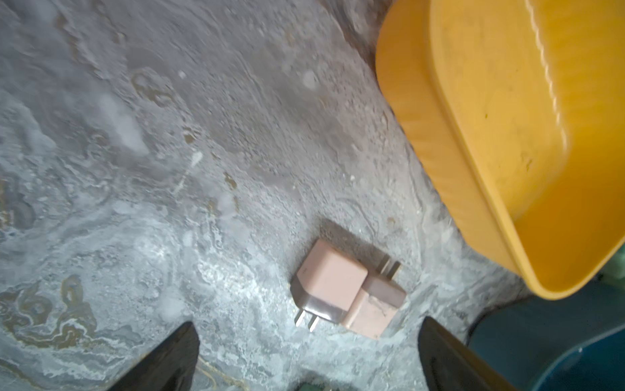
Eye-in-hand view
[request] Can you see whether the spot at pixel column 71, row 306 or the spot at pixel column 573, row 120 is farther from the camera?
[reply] the spot at pixel column 573, row 120
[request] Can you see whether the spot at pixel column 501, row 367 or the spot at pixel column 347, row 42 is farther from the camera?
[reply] the spot at pixel column 501, row 367
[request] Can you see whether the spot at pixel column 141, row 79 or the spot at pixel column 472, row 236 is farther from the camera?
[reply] the spot at pixel column 472, row 236
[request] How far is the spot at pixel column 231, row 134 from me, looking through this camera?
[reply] around 14.0 cm
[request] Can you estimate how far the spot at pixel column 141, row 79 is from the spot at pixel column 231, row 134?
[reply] around 5.2 cm
